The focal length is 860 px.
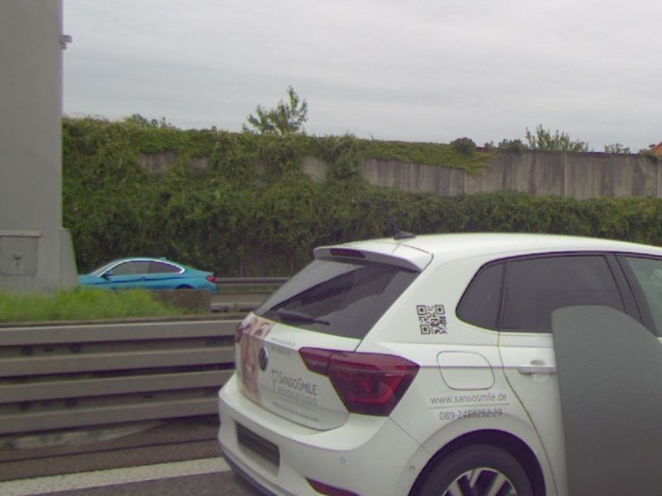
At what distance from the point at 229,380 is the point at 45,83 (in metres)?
5.53

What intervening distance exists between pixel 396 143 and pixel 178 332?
35.6 meters

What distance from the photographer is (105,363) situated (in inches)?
114

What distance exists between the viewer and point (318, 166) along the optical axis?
37578 mm

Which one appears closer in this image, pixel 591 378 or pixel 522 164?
pixel 591 378

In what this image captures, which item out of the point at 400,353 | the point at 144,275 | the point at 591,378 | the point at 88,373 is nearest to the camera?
the point at 88,373

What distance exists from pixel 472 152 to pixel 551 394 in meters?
35.9

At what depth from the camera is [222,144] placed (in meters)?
36.5

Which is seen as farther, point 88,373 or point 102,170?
point 102,170

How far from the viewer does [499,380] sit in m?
3.52

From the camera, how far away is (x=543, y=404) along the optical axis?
141 inches

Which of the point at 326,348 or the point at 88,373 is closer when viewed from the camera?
the point at 88,373

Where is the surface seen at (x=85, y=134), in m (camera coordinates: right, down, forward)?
(-9.58, -4.32, 34.90)

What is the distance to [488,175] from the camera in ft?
128

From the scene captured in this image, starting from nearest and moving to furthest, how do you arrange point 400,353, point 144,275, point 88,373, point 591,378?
point 88,373
point 144,275
point 400,353
point 591,378

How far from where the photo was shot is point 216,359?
3.04 meters

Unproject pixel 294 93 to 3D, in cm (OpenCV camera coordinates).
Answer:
(-163, -698, 4057)

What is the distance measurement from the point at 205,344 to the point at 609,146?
40009 mm

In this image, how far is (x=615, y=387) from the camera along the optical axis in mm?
3801

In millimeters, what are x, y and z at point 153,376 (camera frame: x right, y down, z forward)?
(-584, 413, 2951)

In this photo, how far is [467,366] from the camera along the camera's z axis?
11.4 feet

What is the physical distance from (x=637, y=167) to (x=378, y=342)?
40.2 m

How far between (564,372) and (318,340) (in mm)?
1182
